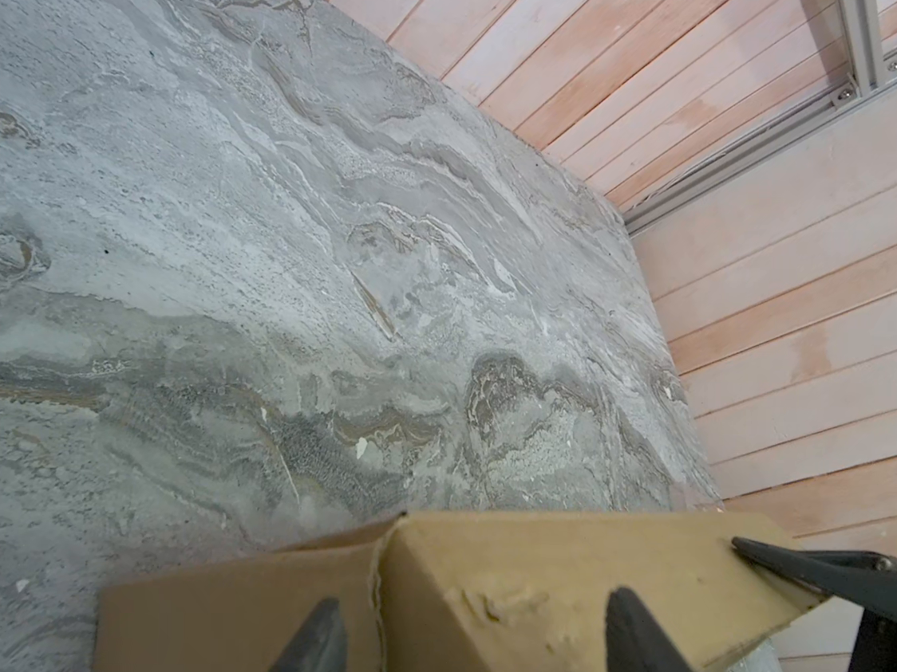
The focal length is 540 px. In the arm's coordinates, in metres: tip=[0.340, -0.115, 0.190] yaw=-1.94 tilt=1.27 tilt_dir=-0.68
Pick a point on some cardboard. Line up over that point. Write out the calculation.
Cardboard: pixel (472, 597)
Where the gripper would land: (456, 629)
Offset right in the picture: about 0.004 m
Offset up in the picture: about 0.006 m
Picture right, in the arm's axes = (cos(yaw), sin(yaw)) = (cos(-1.94), sin(-1.94)) = (-0.361, -0.933)
Picture up, in the arm's axes = (-sin(yaw), cos(yaw)) = (0.933, -0.361)
Move = offset right * picture right + offset up * picture up = 0.004 * (-0.361, -0.933) + 0.006 * (0.933, -0.361) = (0.004, -0.006) m
New position = tip + move = (0.340, -0.115) + (0.004, -0.006) = (0.344, -0.121) m
Distance to move = sqrt(0.004^2 + (-0.006)^2) = 0.007 m
Lined up to begin with (within 0.02 m)? 0.007 < 0.02, so yes
